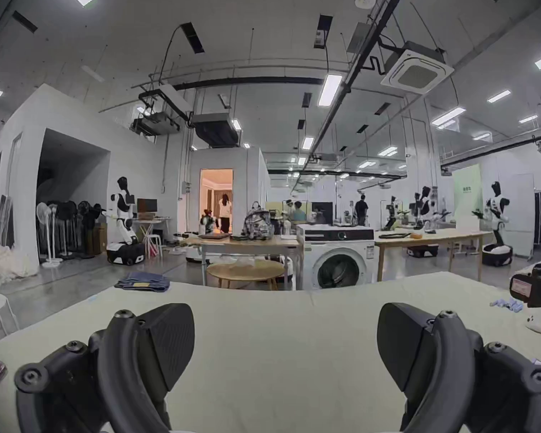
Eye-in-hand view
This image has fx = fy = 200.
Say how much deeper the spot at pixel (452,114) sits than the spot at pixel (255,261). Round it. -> 3 ft.
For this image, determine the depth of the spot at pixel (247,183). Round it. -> 21 ft.
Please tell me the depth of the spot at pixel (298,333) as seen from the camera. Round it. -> 2 ft.
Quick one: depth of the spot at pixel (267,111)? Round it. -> 25 ft.
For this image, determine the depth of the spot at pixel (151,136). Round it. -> 18 ft.
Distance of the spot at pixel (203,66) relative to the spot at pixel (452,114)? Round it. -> 22 ft.
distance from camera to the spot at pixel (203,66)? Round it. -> 15 ft.
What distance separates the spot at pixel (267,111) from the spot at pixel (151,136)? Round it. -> 15 ft.
